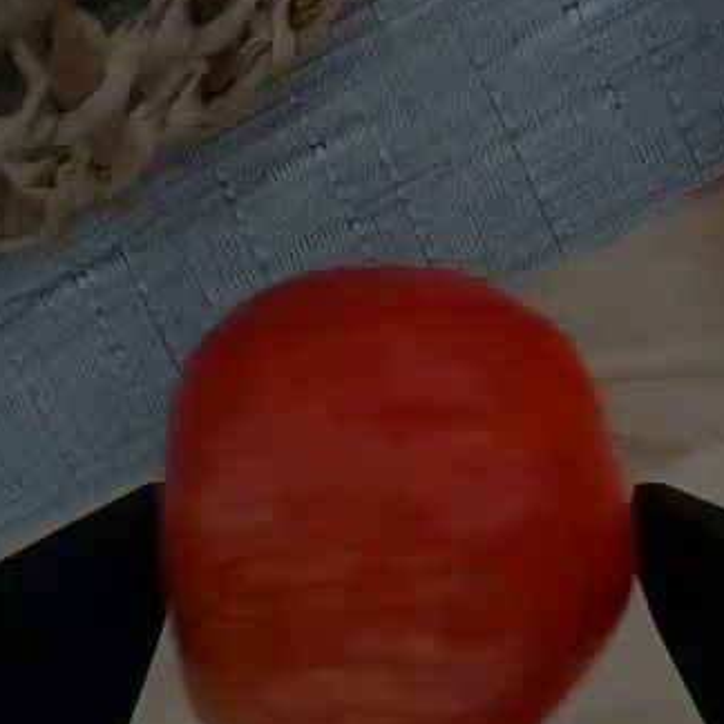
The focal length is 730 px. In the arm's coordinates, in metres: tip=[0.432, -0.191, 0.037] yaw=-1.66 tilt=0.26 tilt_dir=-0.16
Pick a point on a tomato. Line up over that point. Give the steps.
Tomato: pixel (396, 521)
Going straight down, the gripper lands at: (416, 520)
Error right in the picture ≈ -0.005 m
Error up in the picture ≈ 0.008 m
Picture right, in the arm's axes = (cos(yaw), sin(yaw)) = (cos(-1.66), sin(-1.66)) = (-0.089, -0.996)
Picture up, in the arm's axes = (-sin(yaw), cos(yaw)) = (0.996, -0.089)
Move = error right × picture right + error up × picture up = -0.005 × (-0.089, -0.996) + 0.008 × (0.996, -0.089) = (0.008, 0.004) m
Goal = tip + move = (0.432, -0.191) + (0.008, 0.004) = (0.440, -0.187) m
Distance to move = √(0.008² + 0.004²) = 0.009 m
Lined up to begin with (within 0.02 m)? 0.009 < 0.02, so yes
